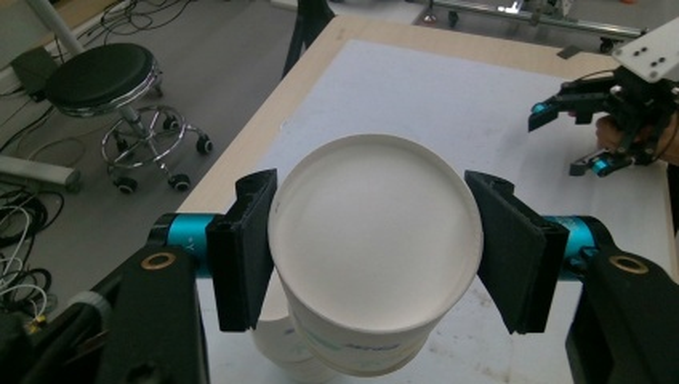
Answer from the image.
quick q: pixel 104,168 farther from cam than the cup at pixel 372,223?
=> yes
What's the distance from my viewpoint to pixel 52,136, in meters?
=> Roughly 1.522 meters from the viewpoint.
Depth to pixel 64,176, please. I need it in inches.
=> I'd estimate 51.2 inches.
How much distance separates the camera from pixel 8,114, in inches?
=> Its depth is about 64.2 inches.
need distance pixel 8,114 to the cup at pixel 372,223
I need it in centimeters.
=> Looks like 223.8 centimeters.
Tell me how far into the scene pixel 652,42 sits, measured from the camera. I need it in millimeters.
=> I'd estimate 335 millimeters.
